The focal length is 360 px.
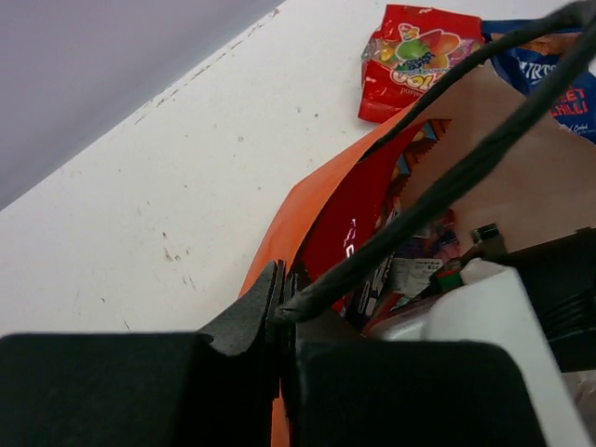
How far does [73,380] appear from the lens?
0.105 ft

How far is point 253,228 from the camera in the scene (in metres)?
0.449

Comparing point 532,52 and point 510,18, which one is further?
point 510,18

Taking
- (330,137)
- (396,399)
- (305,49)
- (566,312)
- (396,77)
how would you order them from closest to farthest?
(396,399), (566,312), (396,77), (330,137), (305,49)

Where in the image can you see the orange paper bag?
[303,199]

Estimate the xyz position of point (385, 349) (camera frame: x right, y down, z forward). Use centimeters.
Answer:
(0.8, 1.2, 3.4)

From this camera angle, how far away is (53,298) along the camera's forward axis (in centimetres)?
45.6

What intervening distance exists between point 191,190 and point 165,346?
0.472 metres

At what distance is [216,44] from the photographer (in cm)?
57.9

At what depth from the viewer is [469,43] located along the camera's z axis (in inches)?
16.75

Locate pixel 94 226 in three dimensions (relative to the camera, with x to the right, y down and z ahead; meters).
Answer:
(-0.282, 0.000, 0.485)

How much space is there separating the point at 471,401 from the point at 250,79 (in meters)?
0.564

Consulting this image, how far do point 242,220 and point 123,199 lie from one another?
0.177m

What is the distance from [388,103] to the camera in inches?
17.35

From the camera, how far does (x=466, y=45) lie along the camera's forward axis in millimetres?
425

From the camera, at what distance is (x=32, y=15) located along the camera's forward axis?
1.390 ft

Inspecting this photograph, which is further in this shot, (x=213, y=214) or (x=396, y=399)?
(x=213, y=214)

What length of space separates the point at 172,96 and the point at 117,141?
10.5 centimetres
